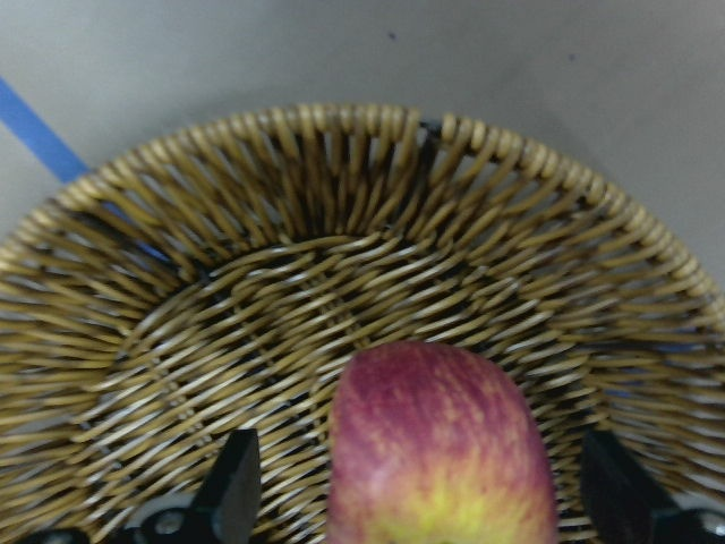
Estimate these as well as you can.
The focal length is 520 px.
Question: how far is the spot at (284, 376) from the spot at (152, 57) in real life
Answer: Roughly 0.101 m.

Question: how far is the spot at (107, 22) from the spot at (323, 287) in real life
Answer: Roughly 0.095 m.

Question: how far is the spot at (75, 234) from the spot at (546, 288) in real life
Answer: Roughly 0.135 m.

Question: Estimate depth: the spot at (393, 187).
Answer: It's 0.149 m away.

Question: Tell me if the spot at (107, 22) is nearer to the camera than 0.31 m.
Answer: yes

